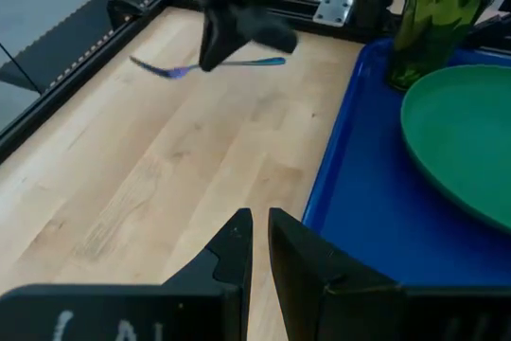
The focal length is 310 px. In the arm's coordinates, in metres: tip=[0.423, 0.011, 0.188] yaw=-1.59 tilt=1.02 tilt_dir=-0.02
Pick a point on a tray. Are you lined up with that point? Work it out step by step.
Tray: at (377, 211)
Spot straight below the gripper: (243, 335)
Error right in the picture ≈ 0.142 m
Error up in the picture ≈ 0.114 m
Picture right, in the arm's axes = (cos(yaw), sin(yaw)) = (cos(-1.59), sin(-1.59)) = (-0.019, -1.000)
Picture up, in the arm's axes = (-sin(yaw), cos(yaw)) = (1.000, -0.019)
Move = error right · picture right + error up · picture up = 0.142 · (-0.019, -1.000) + 0.114 · (1.000, -0.019) = (0.111, -0.144) m
New position = tip + move = (0.423, 0.011) + (0.111, -0.144) = (0.534, -0.133) m
Length of the move = √(0.111² + (-0.144)²) = 0.182 m
Lined up (within 0.02 m)? 0.182 ≥ 0.02, so no
